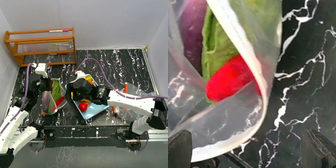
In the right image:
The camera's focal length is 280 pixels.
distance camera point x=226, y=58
around 267 mm
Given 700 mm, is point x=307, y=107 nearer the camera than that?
yes
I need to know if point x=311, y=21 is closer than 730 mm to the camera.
yes
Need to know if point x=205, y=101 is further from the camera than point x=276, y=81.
yes
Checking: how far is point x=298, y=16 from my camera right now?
around 348 mm
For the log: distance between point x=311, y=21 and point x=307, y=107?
around 104 mm
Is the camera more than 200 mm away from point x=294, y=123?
yes
